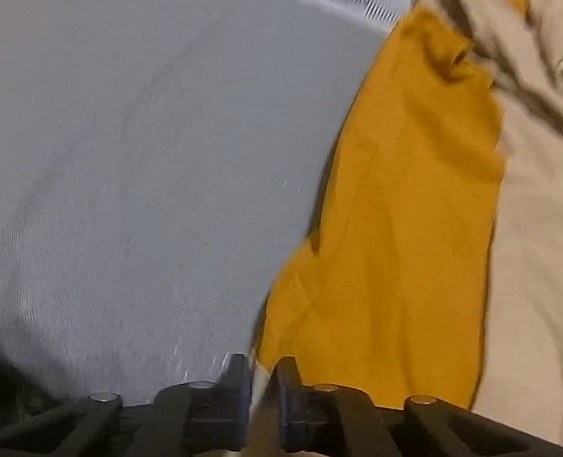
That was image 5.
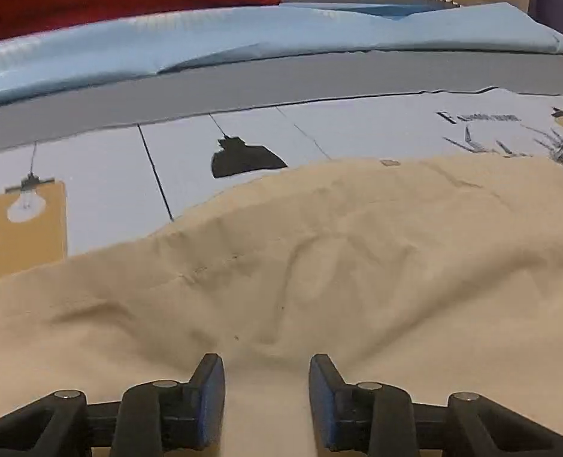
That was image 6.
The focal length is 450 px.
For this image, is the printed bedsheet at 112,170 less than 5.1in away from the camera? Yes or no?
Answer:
no
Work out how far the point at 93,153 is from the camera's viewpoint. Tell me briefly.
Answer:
Somewhere near 12.5in.
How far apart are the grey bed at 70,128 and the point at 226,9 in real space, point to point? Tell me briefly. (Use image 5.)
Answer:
Best guess: 5.9in.
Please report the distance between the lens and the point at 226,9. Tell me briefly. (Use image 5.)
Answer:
About 11.8in from the camera.
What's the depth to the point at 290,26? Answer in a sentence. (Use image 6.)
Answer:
It's about 22.9in away.
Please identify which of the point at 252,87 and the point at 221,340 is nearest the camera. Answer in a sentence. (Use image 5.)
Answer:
The point at 221,340 is nearer.
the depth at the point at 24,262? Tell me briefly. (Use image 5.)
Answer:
Approximately 7.4in.
